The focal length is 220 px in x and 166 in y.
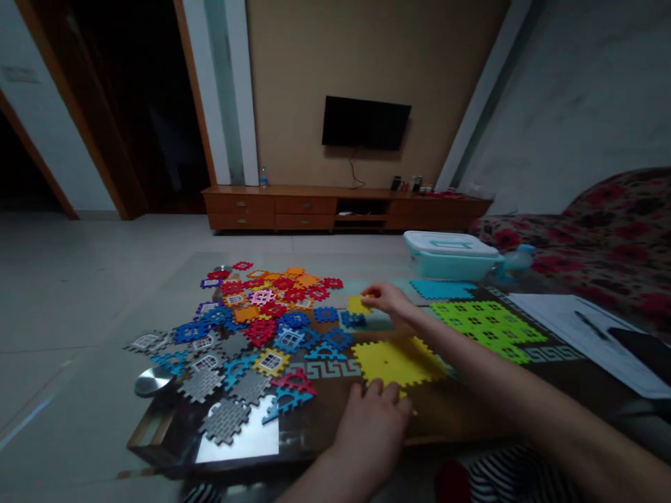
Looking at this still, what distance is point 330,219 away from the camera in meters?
1.97

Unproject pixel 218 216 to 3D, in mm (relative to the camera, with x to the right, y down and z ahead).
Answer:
(-947, -379, 1725)

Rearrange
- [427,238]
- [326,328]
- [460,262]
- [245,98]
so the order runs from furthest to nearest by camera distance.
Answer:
[245,98] → [427,238] → [460,262] → [326,328]

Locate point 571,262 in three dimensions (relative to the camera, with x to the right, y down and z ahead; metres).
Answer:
(1.071, 0.063, 1.073)

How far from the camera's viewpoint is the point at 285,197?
180.0 centimetres

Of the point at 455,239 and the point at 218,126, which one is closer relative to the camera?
the point at 455,239

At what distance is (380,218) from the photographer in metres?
2.04

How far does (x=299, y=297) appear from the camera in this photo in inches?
21.81

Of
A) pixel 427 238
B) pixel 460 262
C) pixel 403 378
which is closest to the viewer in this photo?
pixel 403 378

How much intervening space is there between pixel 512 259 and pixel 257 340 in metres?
0.73

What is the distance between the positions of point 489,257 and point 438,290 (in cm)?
20.0

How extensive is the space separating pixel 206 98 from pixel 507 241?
2223 millimetres

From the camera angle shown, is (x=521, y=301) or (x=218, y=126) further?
(x=218, y=126)

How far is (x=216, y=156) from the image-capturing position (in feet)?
5.64

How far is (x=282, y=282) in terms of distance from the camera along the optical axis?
0.60m

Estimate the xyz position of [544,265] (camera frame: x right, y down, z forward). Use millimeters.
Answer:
(971, 87, 1093)

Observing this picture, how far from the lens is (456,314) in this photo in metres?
0.56

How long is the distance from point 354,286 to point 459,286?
31.4 centimetres

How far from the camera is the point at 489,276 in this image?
2.437ft

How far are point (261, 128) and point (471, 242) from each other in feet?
6.13

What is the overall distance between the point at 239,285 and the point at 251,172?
1.71m

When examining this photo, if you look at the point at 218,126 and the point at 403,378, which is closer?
the point at 403,378

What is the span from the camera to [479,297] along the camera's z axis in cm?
64.8
